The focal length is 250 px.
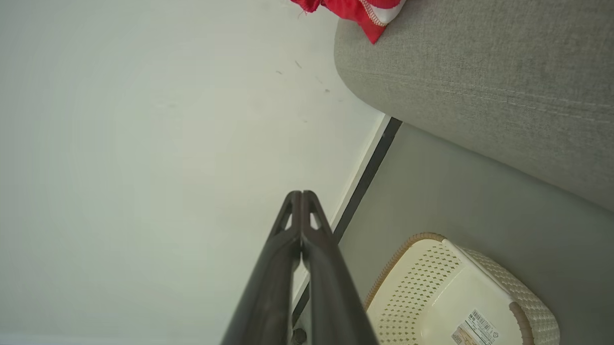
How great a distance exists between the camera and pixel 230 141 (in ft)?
2.042

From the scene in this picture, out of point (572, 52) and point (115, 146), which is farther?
point (115, 146)

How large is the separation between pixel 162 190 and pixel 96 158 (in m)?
0.161

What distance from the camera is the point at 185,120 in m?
0.581

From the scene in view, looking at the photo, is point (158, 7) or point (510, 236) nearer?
point (510, 236)

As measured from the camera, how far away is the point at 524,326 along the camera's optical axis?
243 millimetres

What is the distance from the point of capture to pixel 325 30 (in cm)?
55.6

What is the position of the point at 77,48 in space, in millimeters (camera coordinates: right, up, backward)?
(-451, 243, -480)

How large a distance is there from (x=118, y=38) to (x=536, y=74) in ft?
2.130

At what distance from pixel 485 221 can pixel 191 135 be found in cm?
65.7

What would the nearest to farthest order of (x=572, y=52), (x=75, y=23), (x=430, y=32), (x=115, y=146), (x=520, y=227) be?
(x=572, y=52) → (x=430, y=32) → (x=520, y=227) → (x=75, y=23) → (x=115, y=146)

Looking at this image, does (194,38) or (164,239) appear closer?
(194,38)

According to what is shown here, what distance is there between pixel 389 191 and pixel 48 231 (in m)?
0.939

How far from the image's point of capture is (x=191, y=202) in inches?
26.57

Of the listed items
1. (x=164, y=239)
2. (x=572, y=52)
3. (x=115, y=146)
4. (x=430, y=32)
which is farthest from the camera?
(x=164, y=239)

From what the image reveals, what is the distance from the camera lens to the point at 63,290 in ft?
2.338

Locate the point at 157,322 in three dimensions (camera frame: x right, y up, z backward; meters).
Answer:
(-0.555, -0.555, -0.853)

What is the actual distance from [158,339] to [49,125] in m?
0.843

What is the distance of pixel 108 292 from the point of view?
752 mm

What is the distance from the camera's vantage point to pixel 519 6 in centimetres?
14.4

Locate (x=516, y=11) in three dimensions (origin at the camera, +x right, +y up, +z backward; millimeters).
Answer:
(128, 99, -146)

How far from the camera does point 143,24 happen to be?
1.602 feet

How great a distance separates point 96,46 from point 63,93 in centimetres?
12.5
